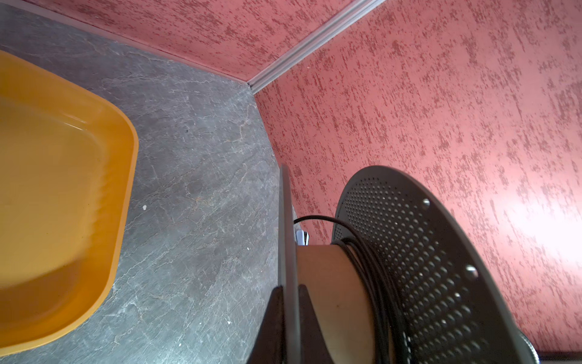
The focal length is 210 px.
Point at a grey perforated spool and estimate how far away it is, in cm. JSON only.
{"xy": [461, 326], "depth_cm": 7.4}
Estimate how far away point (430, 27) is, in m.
0.53
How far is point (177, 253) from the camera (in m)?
0.34
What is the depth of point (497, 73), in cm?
49.3
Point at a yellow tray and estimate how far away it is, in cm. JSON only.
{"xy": [67, 137], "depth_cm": 26.5}
